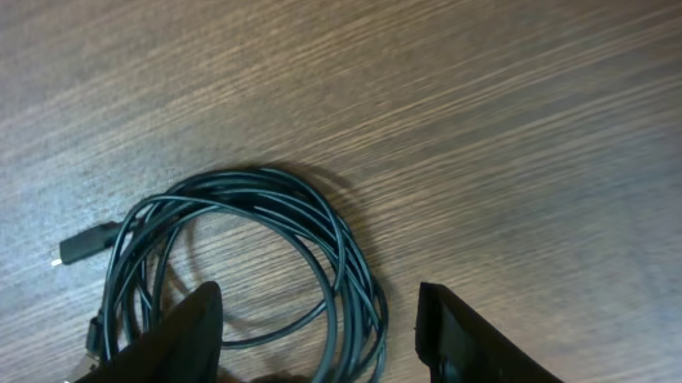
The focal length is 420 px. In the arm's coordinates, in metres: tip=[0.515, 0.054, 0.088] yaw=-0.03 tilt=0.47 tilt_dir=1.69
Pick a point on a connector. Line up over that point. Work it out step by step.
Connector: pixel (93, 240)
Spot straight below the gripper: (341, 240)
Offset right in the image ~ -0.119 m
Offset up in the image ~ -0.006 m
Image right, in the arm's axes = (cos(yaw), sin(yaw)) = (cos(-0.03), sin(-0.03)) = (1.000, -0.030)
Image up, in the arm's axes = (-sin(yaw), cos(yaw)) = (0.030, 1.000)
Move = offset right * image right + offset up * image up = -0.119 * (1.000, -0.030) + (-0.006) * (0.030, 1.000) = (-0.119, -0.002) m
New position = tip + move = (0.515, 0.054) + (-0.119, -0.002) = (0.396, 0.052) m
Length of the move = sqrt((-0.119)**2 + (-0.002)**2) = 0.119 m
Lined up to begin with (within 0.02 m)? 0.119 >= 0.02, so no
